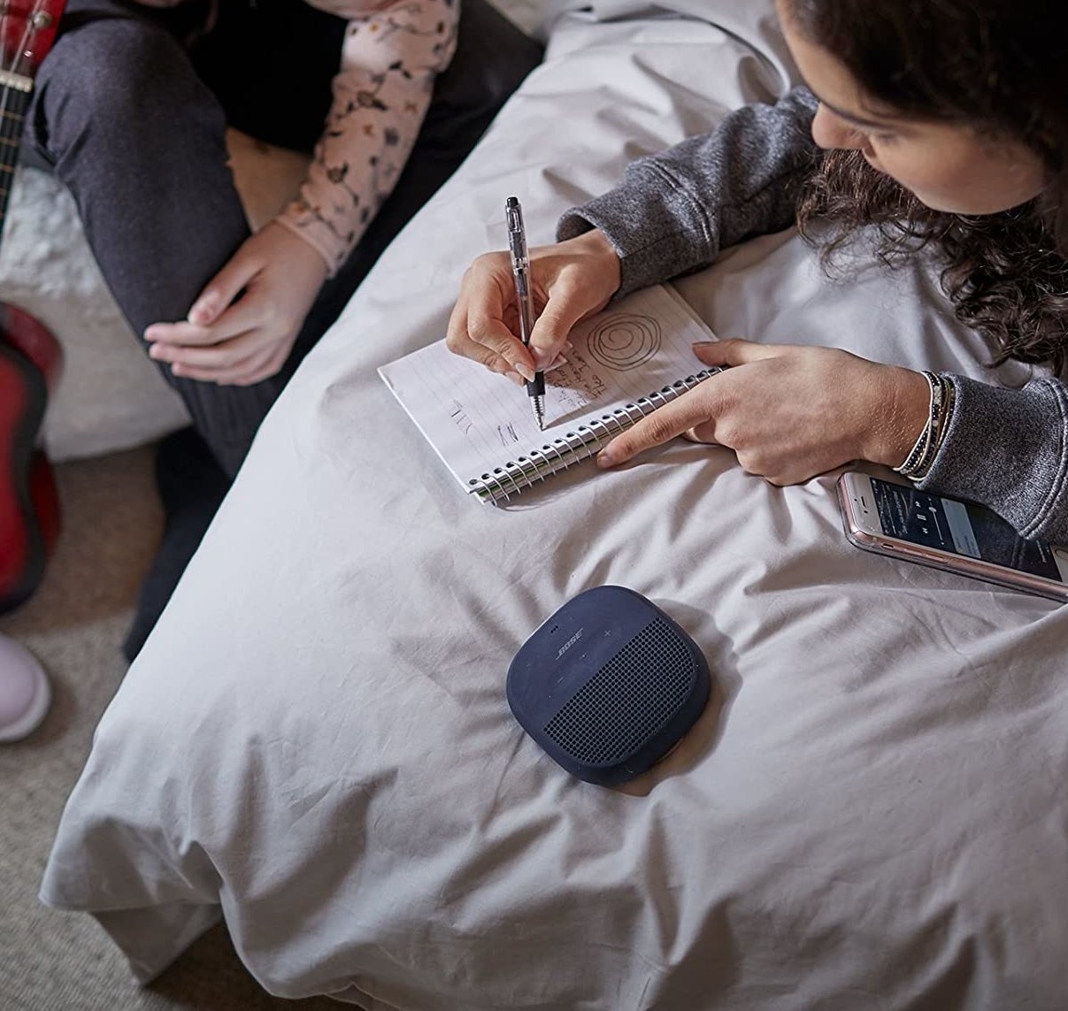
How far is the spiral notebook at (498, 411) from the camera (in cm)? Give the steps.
Opposite edges: (428, 444), (689, 306)
True size: about 21.3 cm
Size in pixels = sqrt((689 - 428)^2 + (444 - 306)^2) = 295 px
Focal length: about 1100 px
Distance = focal length * true size / size in pixels = 1100 * 21.3 / 295 = 79.4 cm
